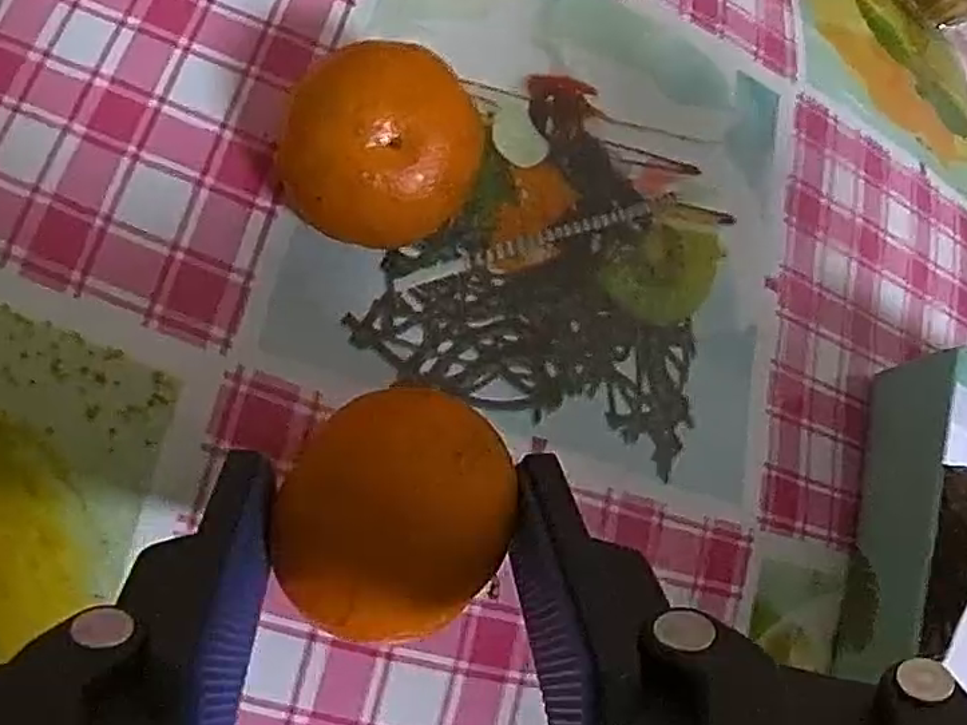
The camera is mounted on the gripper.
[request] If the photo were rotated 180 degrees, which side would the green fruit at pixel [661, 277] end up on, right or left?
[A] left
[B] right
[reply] [A]
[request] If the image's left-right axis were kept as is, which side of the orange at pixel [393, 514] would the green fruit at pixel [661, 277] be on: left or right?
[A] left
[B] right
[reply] [B]
